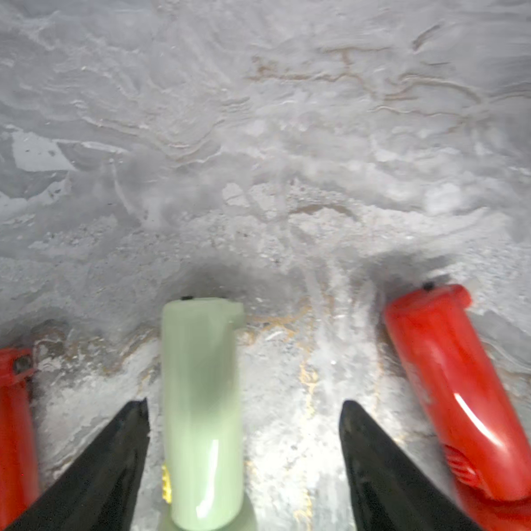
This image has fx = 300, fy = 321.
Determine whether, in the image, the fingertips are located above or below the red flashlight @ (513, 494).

above

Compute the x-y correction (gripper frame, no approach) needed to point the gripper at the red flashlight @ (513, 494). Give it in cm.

right 12.0 cm and down 6.3 cm

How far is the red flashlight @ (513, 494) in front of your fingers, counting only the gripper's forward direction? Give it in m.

0.010 m

